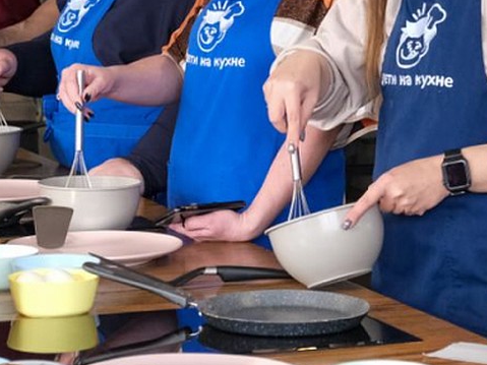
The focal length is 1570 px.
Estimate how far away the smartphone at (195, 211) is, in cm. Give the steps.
Opposite edges: (155, 221), (246, 202)
True size across the line of sight: about 16.7 cm
Size in the image = sqrt((246 - 155)^2 + (221 - 202)^2) = 93 px
Distance = focal length * true size / size in the image = 1570 * 16.7 / 93 = 281.9 cm
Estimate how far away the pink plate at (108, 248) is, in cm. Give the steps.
Opposite edges: (10, 244), (183, 244)
True size across the line of sight: about 28.1 cm
Size in the image = 183 - 10 = 173 px
Distance = focal length * true size / size in the image = 1570 * 28.1 / 173 = 255.0 cm
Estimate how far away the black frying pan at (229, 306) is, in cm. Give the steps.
Opposite edges: (83, 268), (368, 308)
True size across the line of sight: about 38.5 cm
Size in the image = sqrt((368 - 83)^2 + (308 - 268)^2) = 288 px
Distance = focal length * true size / size in the image = 1570 * 38.5 / 288 = 209.9 cm
